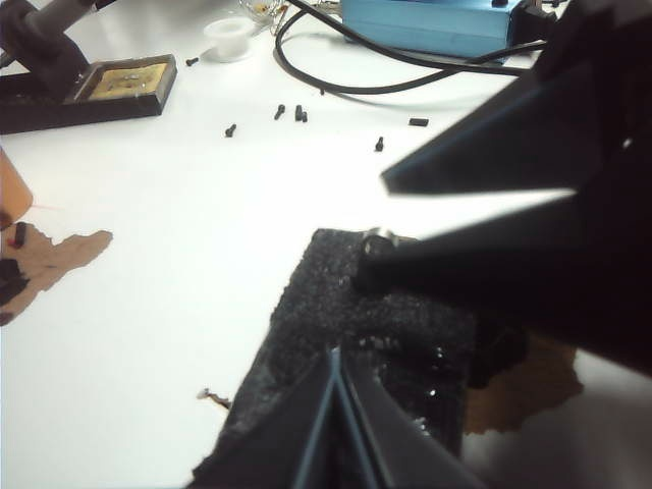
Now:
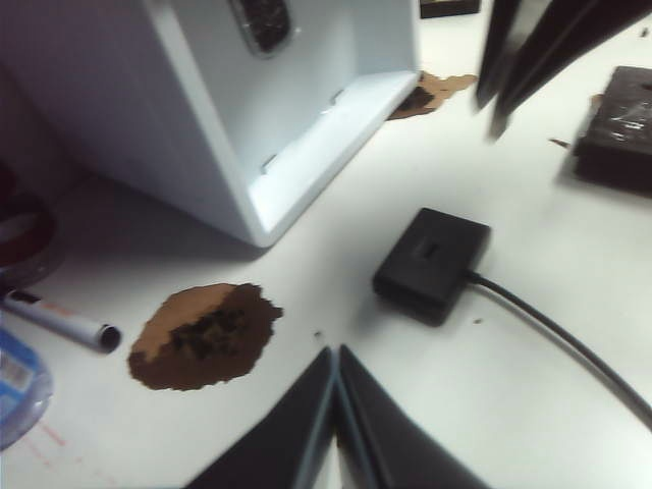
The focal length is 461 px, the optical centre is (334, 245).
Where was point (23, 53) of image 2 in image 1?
out of view
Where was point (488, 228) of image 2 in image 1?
out of view
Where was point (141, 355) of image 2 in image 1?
out of view
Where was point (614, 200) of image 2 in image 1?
out of view
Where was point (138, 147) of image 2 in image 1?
out of view
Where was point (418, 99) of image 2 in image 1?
out of view
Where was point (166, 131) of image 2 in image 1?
out of view
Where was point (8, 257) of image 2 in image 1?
out of view
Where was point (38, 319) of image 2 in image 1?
out of view
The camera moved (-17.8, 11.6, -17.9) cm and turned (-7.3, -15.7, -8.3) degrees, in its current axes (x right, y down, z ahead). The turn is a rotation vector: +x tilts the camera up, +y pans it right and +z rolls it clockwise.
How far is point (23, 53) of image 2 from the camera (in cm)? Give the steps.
Match in image 1: out of view, so can't triangulate
Estimated depth ≈ 33.4 cm
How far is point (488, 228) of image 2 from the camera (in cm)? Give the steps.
Match in image 1: out of view, so can't triangulate
Estimated depth ≈ 29.6 cm
